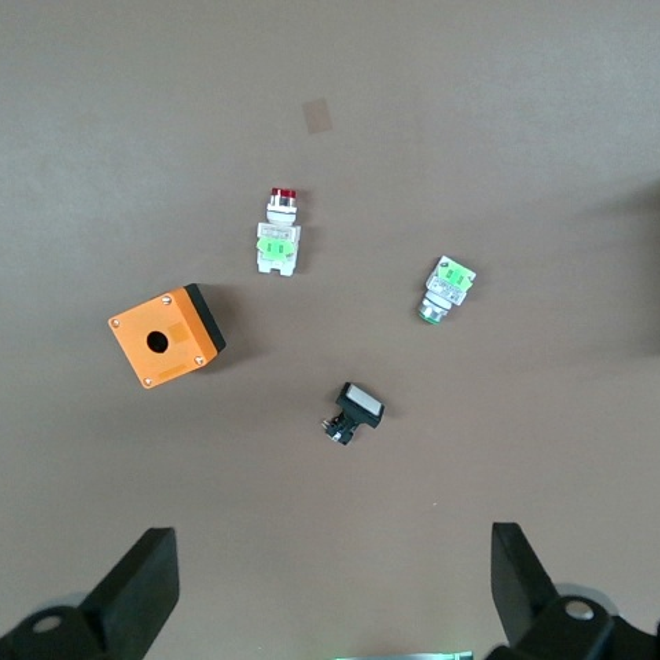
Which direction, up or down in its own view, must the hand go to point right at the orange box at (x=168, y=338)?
up
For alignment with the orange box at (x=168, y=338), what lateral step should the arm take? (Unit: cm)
18.3 to the left
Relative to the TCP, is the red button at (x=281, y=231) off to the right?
No
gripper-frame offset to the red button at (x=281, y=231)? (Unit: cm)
7.8 to the left; 13.2 up; 36.4 forward
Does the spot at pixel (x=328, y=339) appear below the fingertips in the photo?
No
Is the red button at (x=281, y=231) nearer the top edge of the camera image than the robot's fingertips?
Yes
